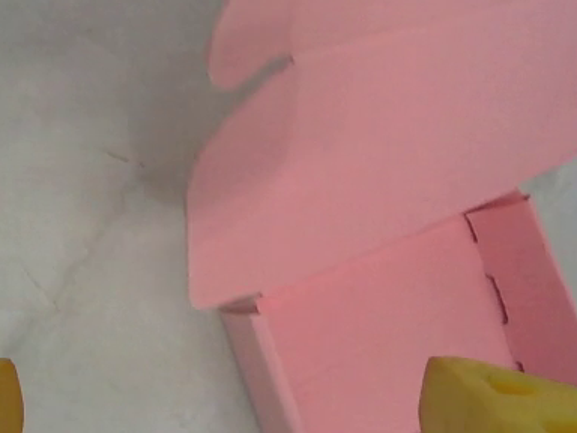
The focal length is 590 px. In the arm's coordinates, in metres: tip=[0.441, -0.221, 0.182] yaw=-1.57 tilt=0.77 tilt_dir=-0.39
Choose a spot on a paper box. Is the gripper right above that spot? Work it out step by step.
Paper box: pixel (462, 41)
Going straight down, the gripper lands at: (79, 346)
Error right in the picture ≈ 0.101 m
Error up in the picture ≈ 0.097 m
Picture right, in the arm's axes = (cos(yaw), sin(yaw)) = (cos(-1.57), sin(-1.57)) = (0.001, -1.000)
Picture up, in the arm's axes = (-sin(yaw), cos(yaw)) = (1.000, 0.001)
Move = error right × picture right + error up × picture up = 0.101 × (0.001, -1.000) + 0.097 × (1.000, 0.001) = (0.097, -0.101) m
Target = tip + move = (0.441, -0.221) + (0.097, -0.101) = (0.538, -0.322) m
Distance to move = √(0.097² + (-0.101)²) = 0.140 m
Lined up (within 0.02 m)? 0.140 ≥ 0.02, so no
